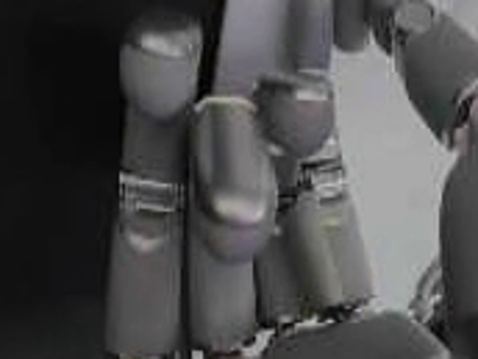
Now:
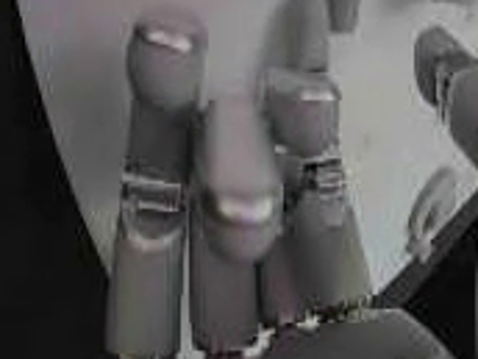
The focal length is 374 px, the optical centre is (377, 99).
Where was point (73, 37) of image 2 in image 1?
[247, 48]
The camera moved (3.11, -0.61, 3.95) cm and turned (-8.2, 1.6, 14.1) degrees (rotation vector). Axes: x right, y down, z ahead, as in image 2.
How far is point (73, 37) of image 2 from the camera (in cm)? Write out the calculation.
In image 1: (247, 48)
Lens distortion: too large to triangulate
Estimated depth ≈ 8.3 cm
